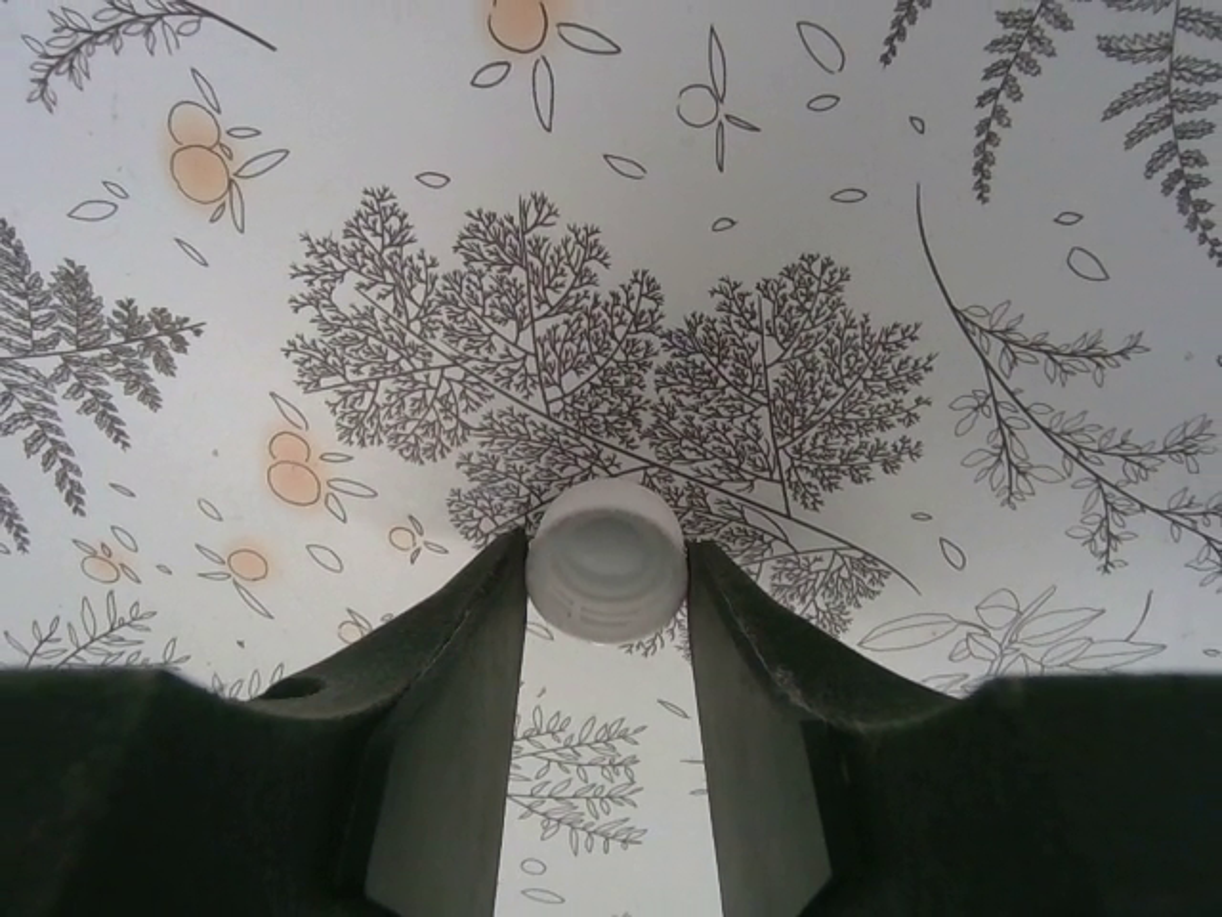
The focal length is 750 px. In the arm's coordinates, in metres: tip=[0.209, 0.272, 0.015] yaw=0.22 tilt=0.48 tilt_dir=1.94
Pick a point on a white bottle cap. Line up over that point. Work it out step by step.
White bottle cap: at (608, 558)
Where the gripper would land: (606, 552)
Error right in the picture: about 0.001 m
Error up in the picture: about 0.005 m
Picture right, in the arm's axes = (cos(yaw), sin(yaw)) = (cos(0.22), sin(0.22)) = (0.976, 0.218)
Picture up, in the arm's axes = (-sin(yaw), cos(yaw)) = (-0.218, 0.976)
Move = error right * picture right + error up * picture up = 0.001 * (0.976, 0.218) + 0.005 * (-0.218, 0.976) = (0.000, 0.005) m
Goal = tip + move = (0.209, 0.272) + (0.000, 0.005) = (0.209, 0.277) m
Distance to move = sqrt(0.000^2 + 0.005^2) = 0.005 m
Already lined up (within 0.02 m)? 0.005 < 0.02, so yes
